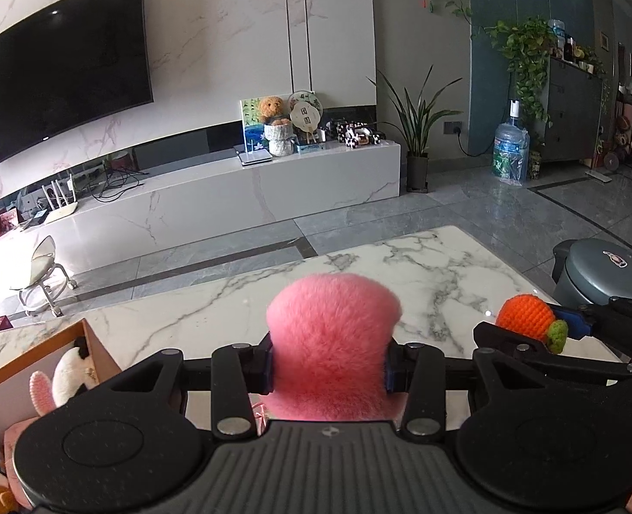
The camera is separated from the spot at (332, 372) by 0.4 ft.
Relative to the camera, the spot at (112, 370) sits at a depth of 0.9 ft.
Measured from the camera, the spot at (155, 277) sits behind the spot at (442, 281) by 2.6 ft.
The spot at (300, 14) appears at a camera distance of 4.3 ft.
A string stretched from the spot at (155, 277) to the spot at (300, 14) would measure 4.7 ft.
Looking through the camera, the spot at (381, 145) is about 5.2 ft away.
